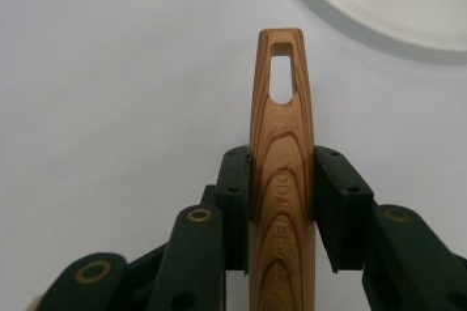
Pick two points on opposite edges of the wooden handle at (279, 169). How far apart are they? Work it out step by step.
Physical size: about 2.0 cm
Edge pixels: (253, 169), (313, 169)
Apparent size = 313 - 253 = 60 px
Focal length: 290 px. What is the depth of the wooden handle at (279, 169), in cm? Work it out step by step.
Depth = focal length * physical size / apparent size = 290 * 2.0 / 60 = 9.7 cm
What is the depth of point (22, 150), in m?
0.141
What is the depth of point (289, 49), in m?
0.103
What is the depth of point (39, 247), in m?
0.130
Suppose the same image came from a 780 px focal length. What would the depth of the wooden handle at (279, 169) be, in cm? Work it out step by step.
Depth = focal length * physical size / apparent size = 780 * 2.0 / 60 = 26.0 cm
